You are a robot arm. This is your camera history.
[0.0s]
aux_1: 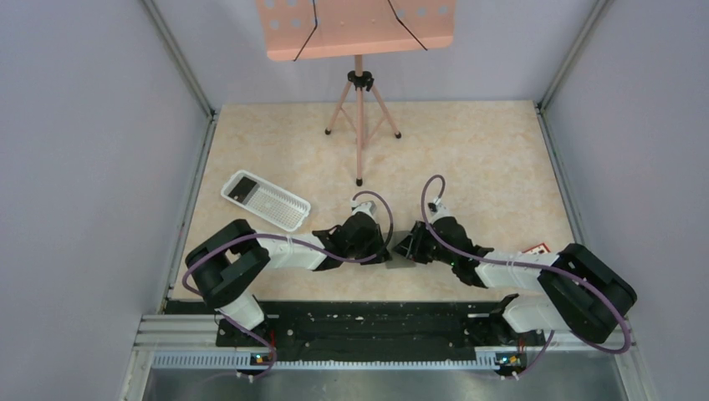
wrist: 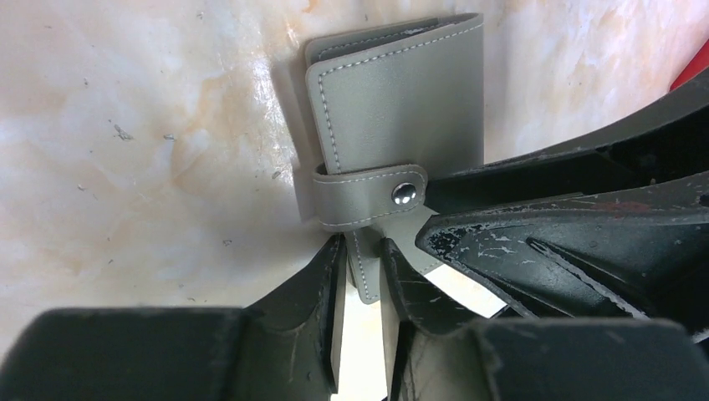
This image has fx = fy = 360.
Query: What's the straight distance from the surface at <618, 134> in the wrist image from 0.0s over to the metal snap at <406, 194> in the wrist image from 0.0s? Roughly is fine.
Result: 8 centimeters
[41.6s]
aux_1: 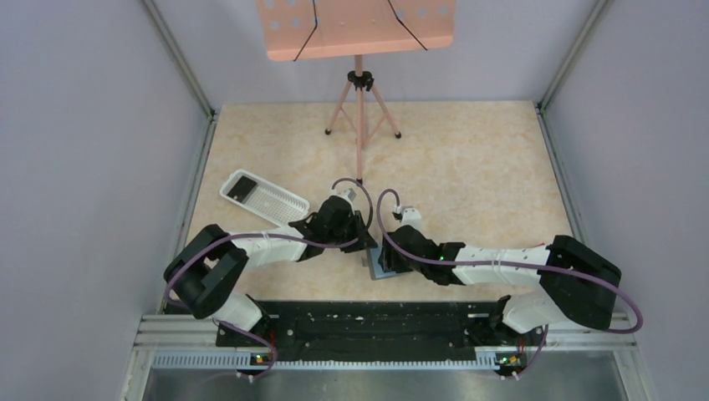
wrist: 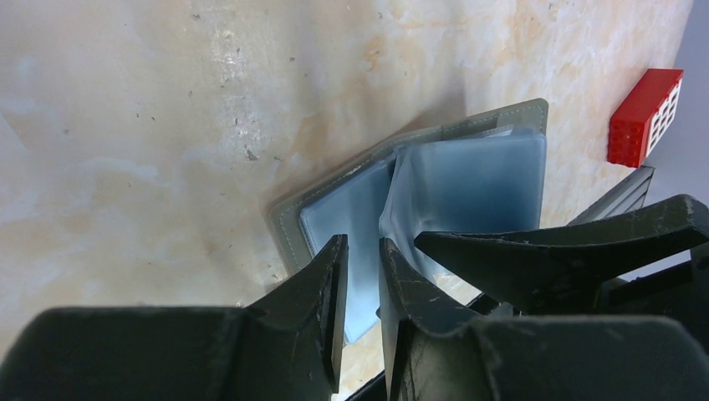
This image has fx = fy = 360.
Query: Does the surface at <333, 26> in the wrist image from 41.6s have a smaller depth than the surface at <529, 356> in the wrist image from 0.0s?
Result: No
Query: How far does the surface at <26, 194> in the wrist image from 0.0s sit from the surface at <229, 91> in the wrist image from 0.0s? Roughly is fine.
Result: 6 centimeters
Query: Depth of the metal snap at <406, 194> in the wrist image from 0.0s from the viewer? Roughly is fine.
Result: 14 centimeters
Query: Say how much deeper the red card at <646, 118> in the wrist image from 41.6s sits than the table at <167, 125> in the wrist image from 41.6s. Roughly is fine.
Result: 25 centimeters
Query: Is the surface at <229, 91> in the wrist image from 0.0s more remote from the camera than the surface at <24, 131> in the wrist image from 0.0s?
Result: Yes
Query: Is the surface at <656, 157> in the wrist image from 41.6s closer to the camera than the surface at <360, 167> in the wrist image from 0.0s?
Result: No
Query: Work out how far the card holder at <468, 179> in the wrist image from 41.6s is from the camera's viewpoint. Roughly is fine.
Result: 19 centimeters
